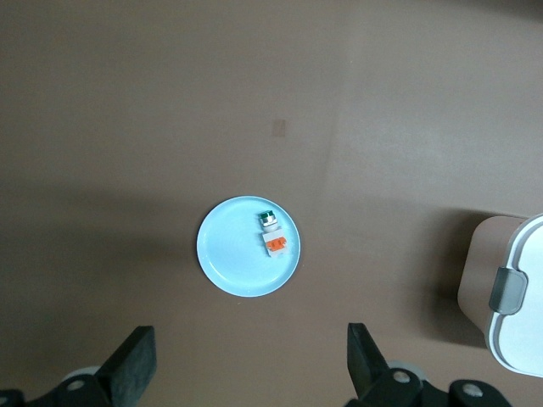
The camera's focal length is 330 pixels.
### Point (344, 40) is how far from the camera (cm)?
~55.5 centimetres.

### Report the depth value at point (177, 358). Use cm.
~62.6 centimetres.

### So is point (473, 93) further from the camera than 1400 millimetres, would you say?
Nope.

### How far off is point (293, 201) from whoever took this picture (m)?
~0.590 metres.

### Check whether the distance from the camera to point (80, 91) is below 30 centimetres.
Nope.

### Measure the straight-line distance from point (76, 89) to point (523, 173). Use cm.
~80.3 centimetres.

